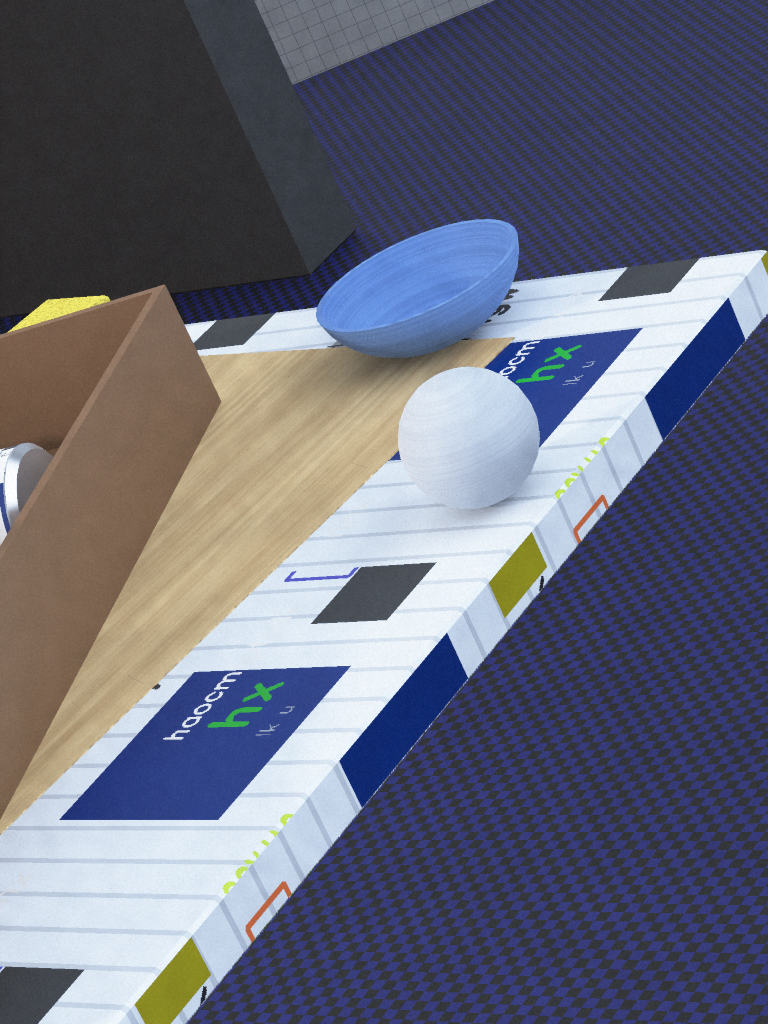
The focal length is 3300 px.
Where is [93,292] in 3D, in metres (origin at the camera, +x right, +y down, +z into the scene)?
(-0.353, -0.267, 4.010)

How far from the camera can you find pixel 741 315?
1.672 metres

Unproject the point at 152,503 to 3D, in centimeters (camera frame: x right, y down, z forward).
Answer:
(-11.9, -0.4, 170.2)

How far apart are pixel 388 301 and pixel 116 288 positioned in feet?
7.256

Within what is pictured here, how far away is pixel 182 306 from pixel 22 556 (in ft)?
7.718

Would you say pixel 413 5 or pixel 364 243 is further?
pixel 413 5

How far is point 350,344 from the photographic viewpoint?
68.44 inches

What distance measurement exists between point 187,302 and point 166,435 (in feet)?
7.143

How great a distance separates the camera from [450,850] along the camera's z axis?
2.565 metres

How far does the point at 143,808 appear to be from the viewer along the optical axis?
1.436 meters

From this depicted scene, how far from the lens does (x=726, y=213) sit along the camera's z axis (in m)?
3.464

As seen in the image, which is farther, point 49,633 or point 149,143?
point 149,143

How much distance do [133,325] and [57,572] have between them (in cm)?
20.4

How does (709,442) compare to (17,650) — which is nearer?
(17,650)

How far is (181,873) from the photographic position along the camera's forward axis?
1.372 m

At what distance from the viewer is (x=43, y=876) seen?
4.654 ft

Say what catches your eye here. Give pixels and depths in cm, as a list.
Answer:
- bowl (421, 287): 180.6 cm

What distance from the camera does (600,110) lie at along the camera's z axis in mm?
3899
